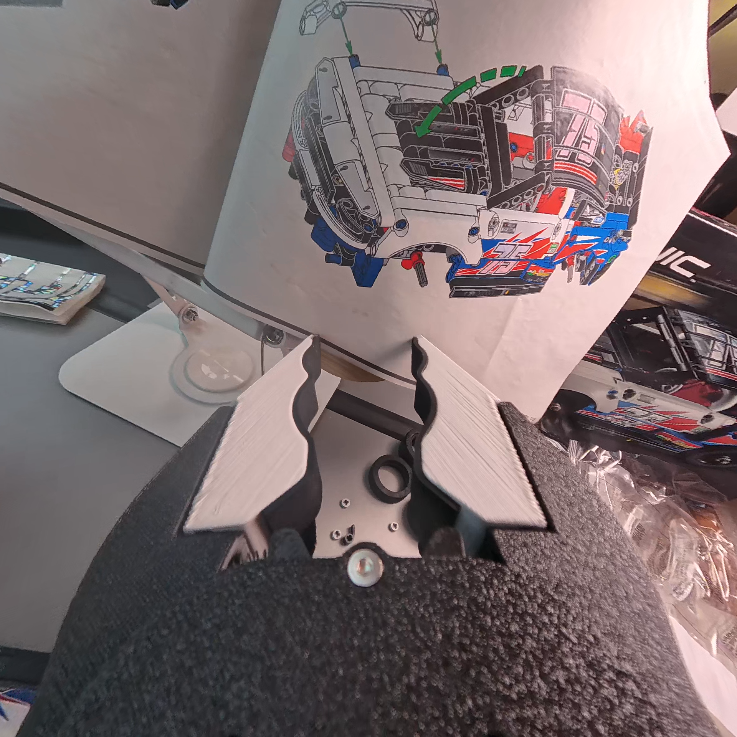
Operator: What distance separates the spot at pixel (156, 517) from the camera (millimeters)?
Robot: 63
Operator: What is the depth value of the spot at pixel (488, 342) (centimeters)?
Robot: 15.2
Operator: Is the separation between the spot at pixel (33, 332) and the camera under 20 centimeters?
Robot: Nope.
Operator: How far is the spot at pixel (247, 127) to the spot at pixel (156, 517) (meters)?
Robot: 0.144
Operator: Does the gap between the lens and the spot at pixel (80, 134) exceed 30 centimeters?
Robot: Nope.
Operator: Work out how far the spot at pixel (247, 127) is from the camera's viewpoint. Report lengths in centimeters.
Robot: 12.7
